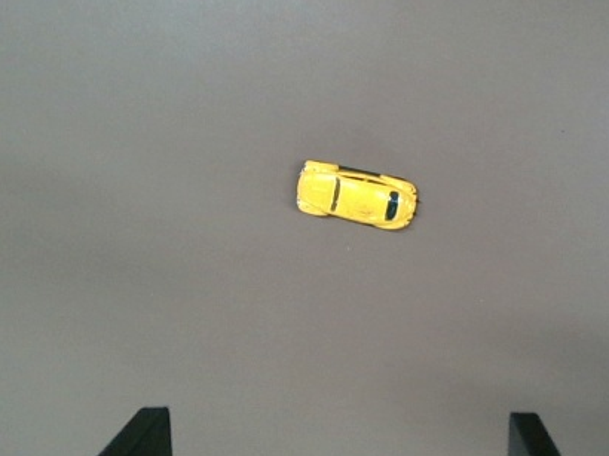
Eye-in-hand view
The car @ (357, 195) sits 337 mm from the gripper's fingertips.
